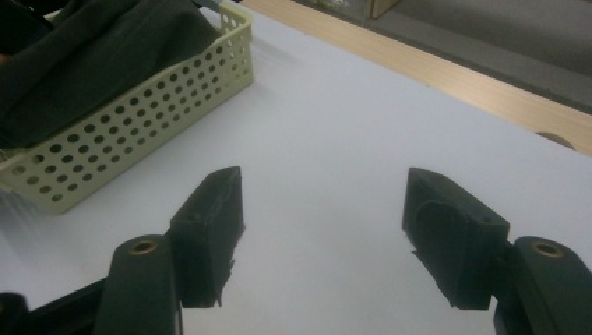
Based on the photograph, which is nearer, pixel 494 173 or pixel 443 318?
pixel 443 318

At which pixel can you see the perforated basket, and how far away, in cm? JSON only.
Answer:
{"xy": [140, 119], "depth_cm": 30.3}

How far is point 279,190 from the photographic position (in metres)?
0.304

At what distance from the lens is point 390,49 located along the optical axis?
0.470m

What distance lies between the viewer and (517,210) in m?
0.281

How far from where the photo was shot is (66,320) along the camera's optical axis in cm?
6.0

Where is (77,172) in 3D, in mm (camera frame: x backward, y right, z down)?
(-282, -204, 4)

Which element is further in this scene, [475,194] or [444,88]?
[444,88]

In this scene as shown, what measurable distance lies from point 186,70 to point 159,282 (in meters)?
0.297

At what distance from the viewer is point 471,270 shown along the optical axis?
0.230 feet

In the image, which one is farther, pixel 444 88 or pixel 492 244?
pixel 444 88

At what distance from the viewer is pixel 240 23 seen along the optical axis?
13.88 inches

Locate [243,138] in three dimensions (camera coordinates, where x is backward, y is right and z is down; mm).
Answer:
(-345, -59, -33)

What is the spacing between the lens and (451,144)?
1.080ft

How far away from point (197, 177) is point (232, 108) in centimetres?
10.5

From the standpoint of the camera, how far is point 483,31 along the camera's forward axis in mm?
1628

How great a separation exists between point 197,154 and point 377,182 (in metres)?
0.195

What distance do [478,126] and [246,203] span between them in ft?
0.895
